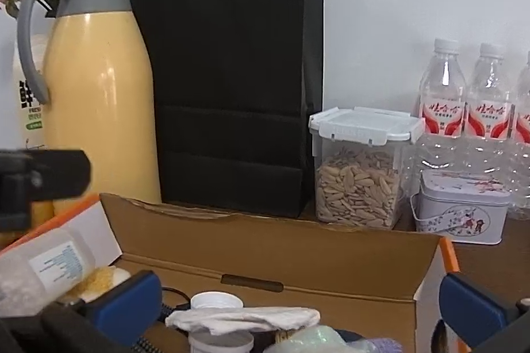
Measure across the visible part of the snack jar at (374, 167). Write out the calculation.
Real span ≈ 11.4 cm
Endpoints: (315, 161), (412, 172)
Span in the image = sqrt((412 - 315)^2 + (172 - 161)^2) = 98 px
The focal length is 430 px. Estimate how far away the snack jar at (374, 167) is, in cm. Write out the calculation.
Distance from the camera = focal length * real span / span in the image = 430 * 11.4 / 98 = 50.0 cm
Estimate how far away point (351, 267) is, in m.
0.358
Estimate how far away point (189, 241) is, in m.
0.384
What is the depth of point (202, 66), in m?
0.514
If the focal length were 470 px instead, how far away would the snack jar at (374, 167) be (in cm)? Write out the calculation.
Distance from the camera = focal length * real span / span in the image = 470 * 11.4 / 98 = 54.7 cm
